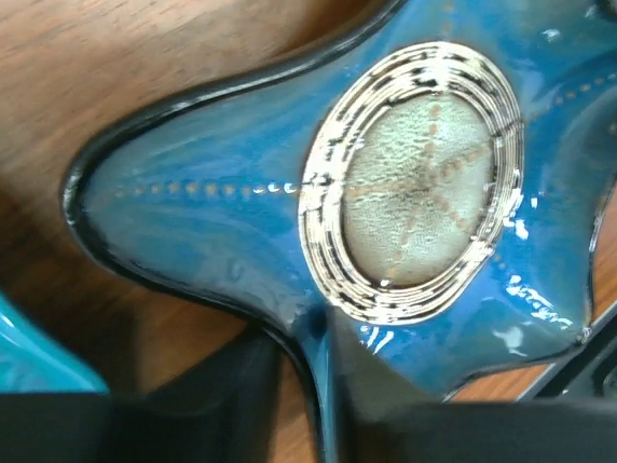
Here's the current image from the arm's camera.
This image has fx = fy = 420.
**I need the actual distance from the spot at 229,307 to the spot at 434,124, not the on-screen one. In cm, please.**
9.3 centimetres

**What distance is the spot at 540,392 from the camera at, in cm?**
28.3 centimetres

**i need the depth for the spot at 96,150
In cm, please.**
10.2 centimetres

**What's the distance from my viewpoint to the spot at 177,384, in cm?**
8.0 centimetres

**Which is closer to where the photo was taken from, the spot at 206,382 or the spot at 229,307?**
The spot at 206,382

**How far is it from the spot at 177,384 over to the spot at 540,392, in cm?**
29.0 centimetres

**Tell me if the spot at 434,124 is farther away than the spot at 217,378.**
Yep

